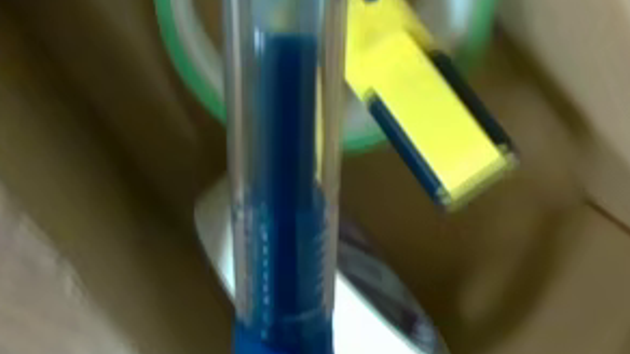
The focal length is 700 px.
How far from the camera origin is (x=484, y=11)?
0.636 ft

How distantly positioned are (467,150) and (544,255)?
92 millimetres

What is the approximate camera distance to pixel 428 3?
20.7cm

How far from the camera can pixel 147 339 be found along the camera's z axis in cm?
16.6

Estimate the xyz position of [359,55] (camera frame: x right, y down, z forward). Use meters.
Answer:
(0.012, -0.032, 0.188)

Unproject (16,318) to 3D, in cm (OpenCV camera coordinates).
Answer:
(-11.4, 5.4, 26.1)

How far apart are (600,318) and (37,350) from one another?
0.667 feet

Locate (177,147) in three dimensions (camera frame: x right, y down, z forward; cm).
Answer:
(-4.8, -1.0, 24.6)

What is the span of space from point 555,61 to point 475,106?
46 mm

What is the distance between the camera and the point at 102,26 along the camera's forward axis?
232 mm

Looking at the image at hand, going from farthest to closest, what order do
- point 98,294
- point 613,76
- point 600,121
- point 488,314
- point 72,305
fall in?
point 72,305 > point 488,314 > point 600,121 > point 613,76 > point 98,294

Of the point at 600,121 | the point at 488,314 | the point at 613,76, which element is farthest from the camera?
the point at 488,314

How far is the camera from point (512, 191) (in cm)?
26.5

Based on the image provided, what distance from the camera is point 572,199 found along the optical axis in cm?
26.7

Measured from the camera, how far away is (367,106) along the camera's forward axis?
190 millimetres

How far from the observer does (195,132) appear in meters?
0.245

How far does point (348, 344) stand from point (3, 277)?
14.9cm

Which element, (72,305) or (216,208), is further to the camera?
(72,305)

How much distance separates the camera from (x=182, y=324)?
192 mm

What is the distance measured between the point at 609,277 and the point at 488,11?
0.305 ft

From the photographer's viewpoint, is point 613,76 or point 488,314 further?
point 488,314

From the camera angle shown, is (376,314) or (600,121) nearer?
(376,314)

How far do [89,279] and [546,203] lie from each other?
17.8 centimetres
